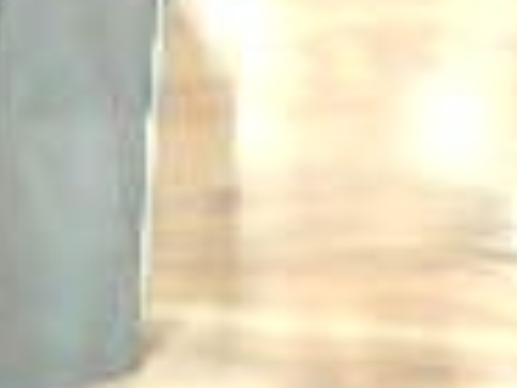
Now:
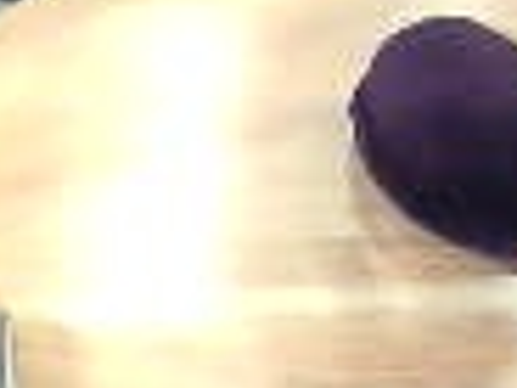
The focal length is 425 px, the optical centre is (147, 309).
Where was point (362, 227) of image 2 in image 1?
out of view
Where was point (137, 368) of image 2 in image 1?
out of view
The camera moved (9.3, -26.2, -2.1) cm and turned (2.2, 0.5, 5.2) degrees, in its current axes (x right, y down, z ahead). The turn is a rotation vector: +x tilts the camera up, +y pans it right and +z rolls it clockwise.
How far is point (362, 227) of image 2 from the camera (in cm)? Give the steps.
In image 1: out of view, so can't triangulate
Estimated depth: about 19.4 cm
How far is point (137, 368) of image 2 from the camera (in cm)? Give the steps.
In image 1: out of view, so can't triangulate
Estimated depth: about 26.4 cm
